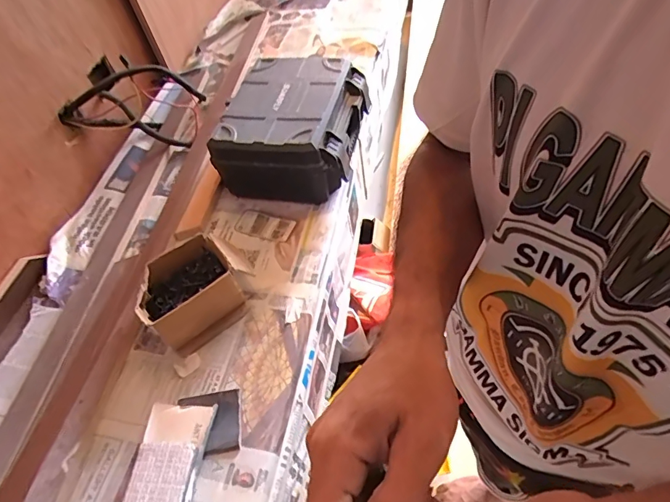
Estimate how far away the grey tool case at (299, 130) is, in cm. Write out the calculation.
Edges: (209, 139), (358, 138)
Real size ≈ 27.5 cm
Apparent size = √((358 − 209)² + (139 − 138)²) = 149 px
Focal length ≈ 460 px
Depth = focal length × real size / apparent size = 460 × 27.5 / 149 = 84.9 cm
